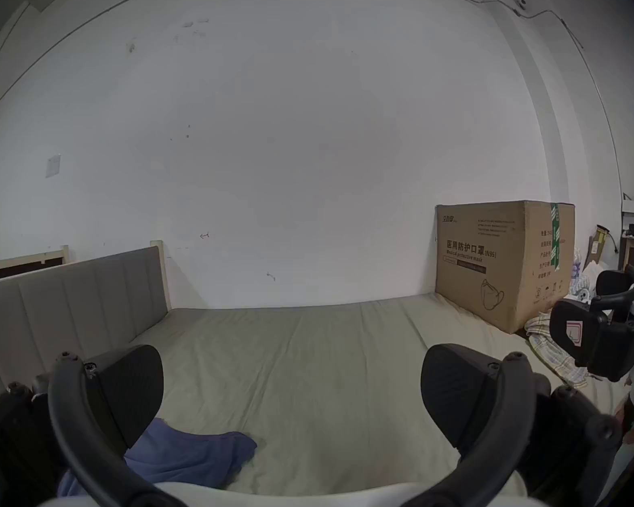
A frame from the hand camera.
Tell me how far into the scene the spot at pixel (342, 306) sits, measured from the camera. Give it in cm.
Estimated at 113.3 cm.
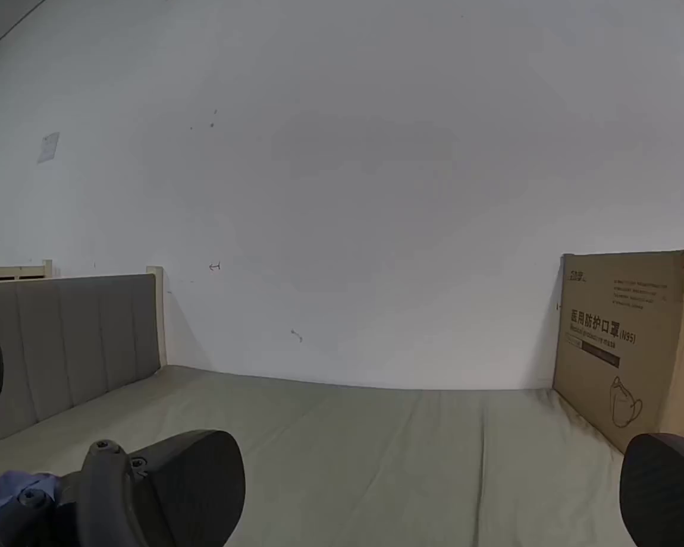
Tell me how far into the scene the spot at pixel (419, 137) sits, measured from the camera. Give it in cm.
Estimated at 106.4 cm.
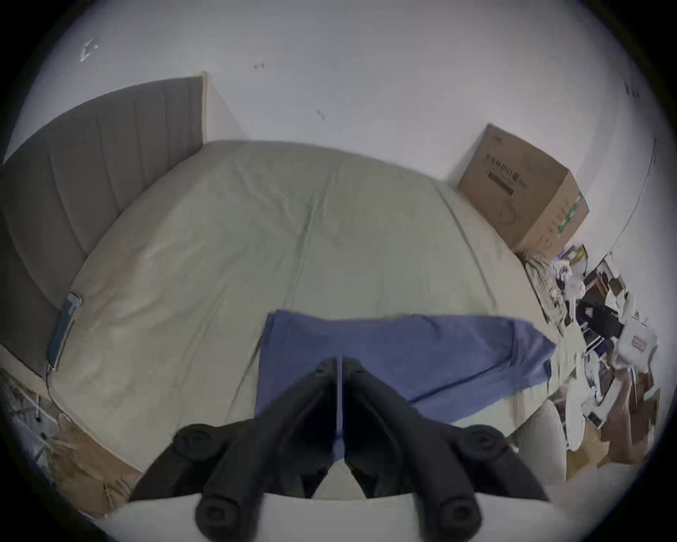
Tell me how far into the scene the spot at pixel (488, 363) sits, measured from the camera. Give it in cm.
Estimated at 29.1 cm.
